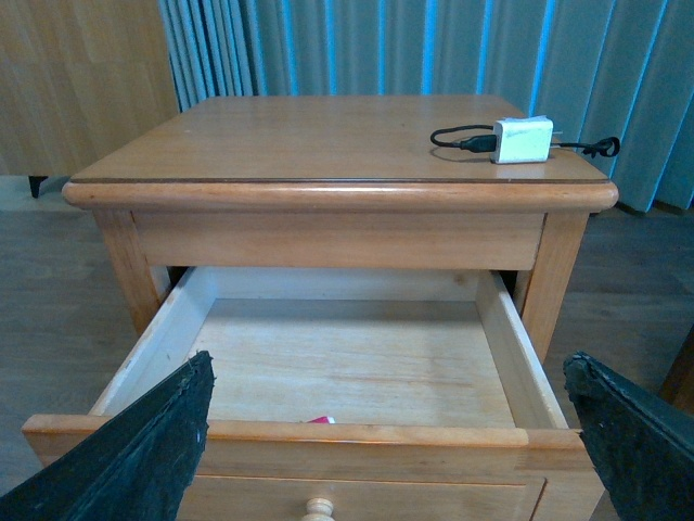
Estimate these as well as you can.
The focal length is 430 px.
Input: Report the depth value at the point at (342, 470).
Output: 27.2 cm
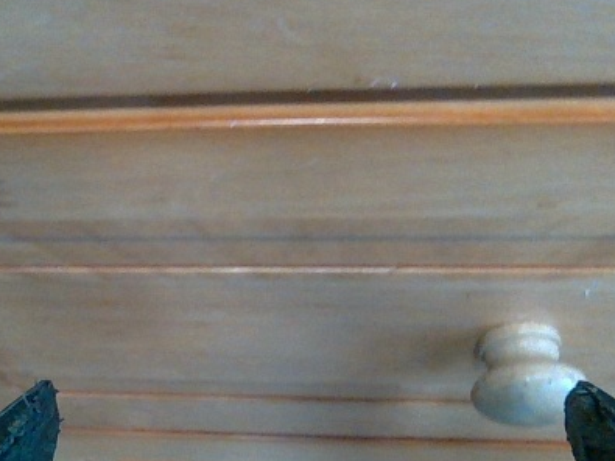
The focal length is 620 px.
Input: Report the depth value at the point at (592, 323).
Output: 14.2 cm
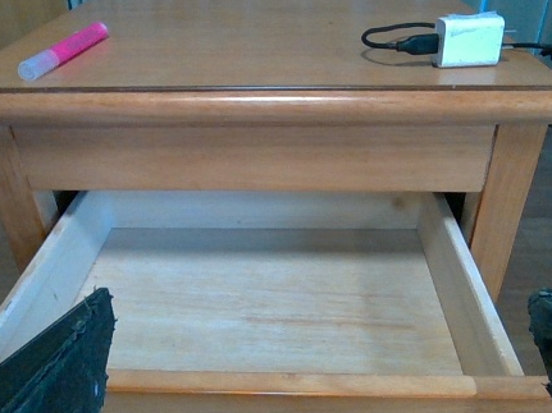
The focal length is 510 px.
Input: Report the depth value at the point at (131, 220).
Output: 55.7 cm
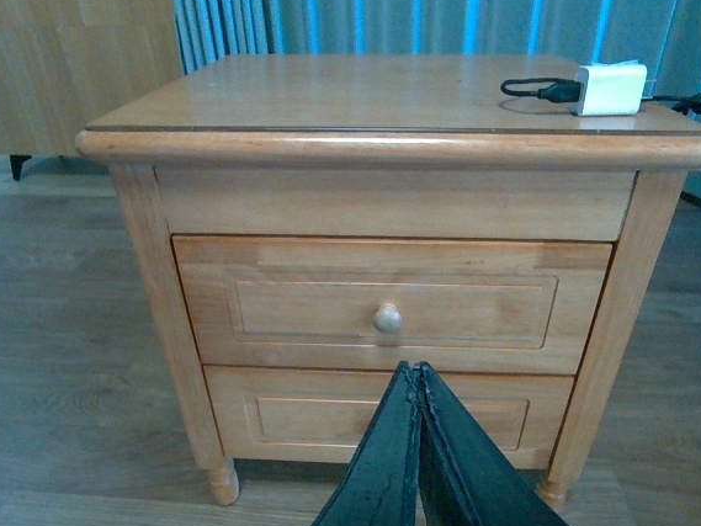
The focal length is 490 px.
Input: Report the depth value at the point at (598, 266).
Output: 40.9 cm
